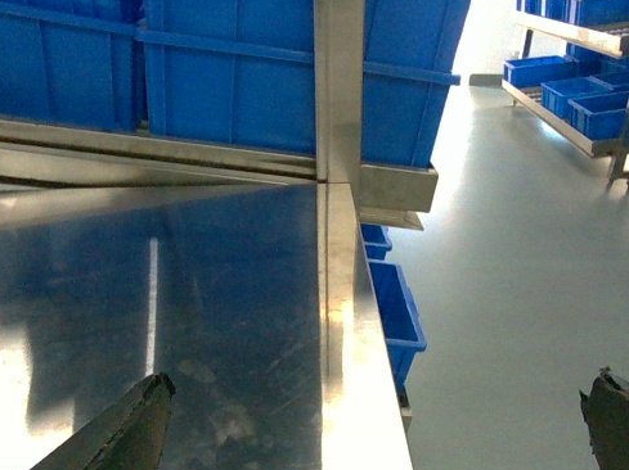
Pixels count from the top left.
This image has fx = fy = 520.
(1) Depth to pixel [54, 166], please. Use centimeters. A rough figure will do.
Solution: Approx. 77 cm.
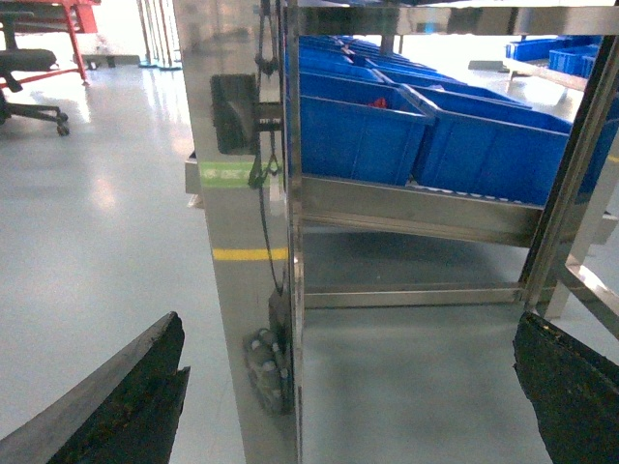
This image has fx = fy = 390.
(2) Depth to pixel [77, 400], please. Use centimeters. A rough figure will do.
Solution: Approx. 7 cm.
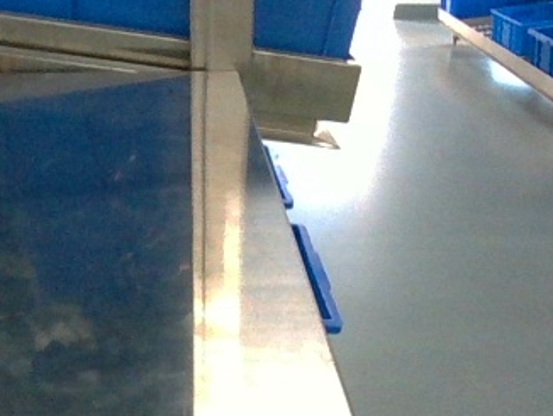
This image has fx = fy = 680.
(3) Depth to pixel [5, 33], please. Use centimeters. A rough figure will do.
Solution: Approx. 73 cm.
